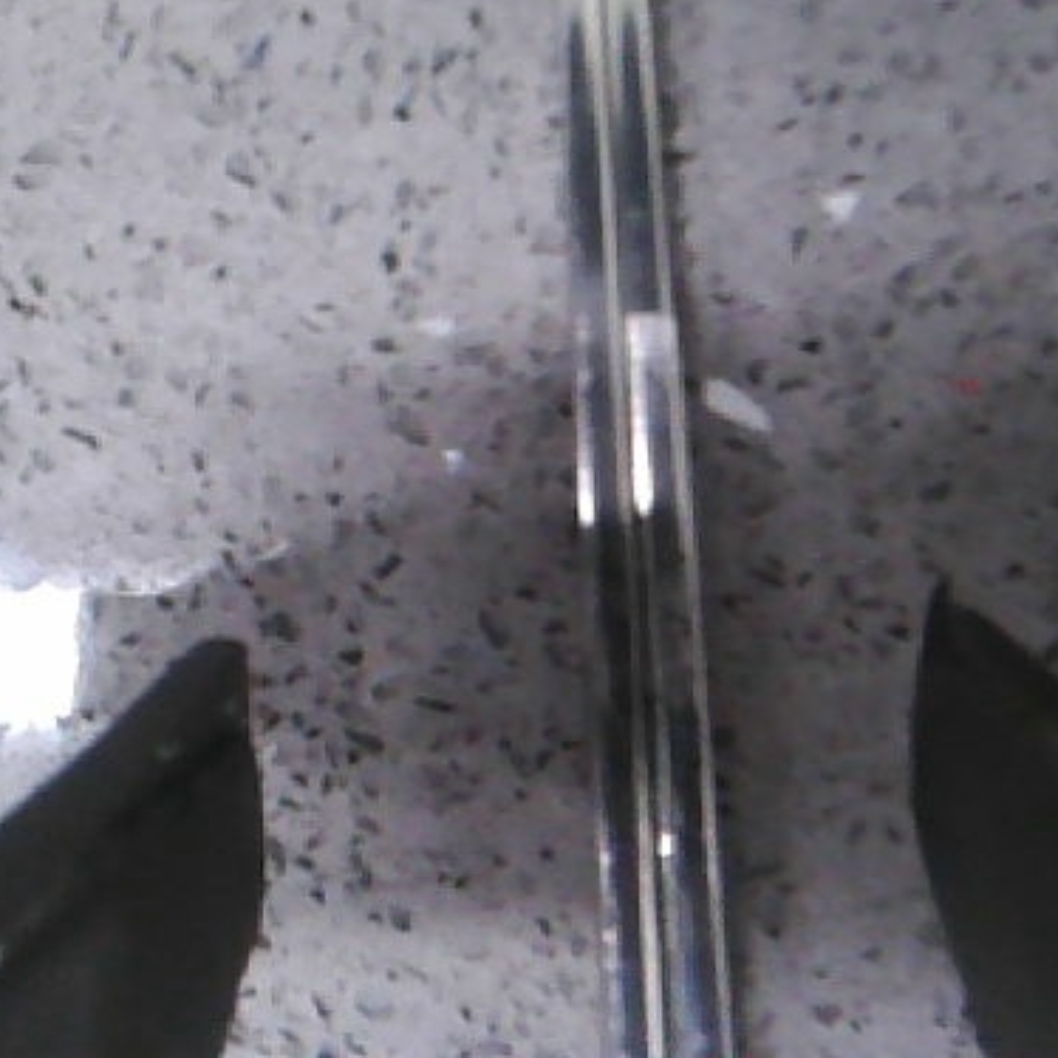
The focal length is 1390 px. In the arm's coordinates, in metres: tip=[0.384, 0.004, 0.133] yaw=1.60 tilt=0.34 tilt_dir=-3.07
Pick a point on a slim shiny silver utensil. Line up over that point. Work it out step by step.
Slim shiny silver utensil: pixel (657, 787)
Where the gripper would land: (599, 665)
Error right in the picture ≈ 0.006 m
Error up in the picture ≈ -0.013 m
Picture right, in the arm's axes = (cos(yaw), sin(yaw)) = (cos(1.60), sin(1.60)) = (-0.029, 1.000)
Picture up, in the arm's axes = (-sin(yaw), cos(yaw)) = (-1.000, -0.029)
Move = error right · picture right + error up · picture up = 0.006 · (-0.029, 1.000) + (-0.013) · (-1.000, -0.029) = (0.013, 0.006) m
Target = tip + move = (0.384, 0.004) + (0.013, 0.006) = (0.397, 0.010) m
Distance to move = √(0.013² + 0.006²) = 0.014 m
Lined up before moving (within 0.02 m)? 0.014 < 0.02, so yes
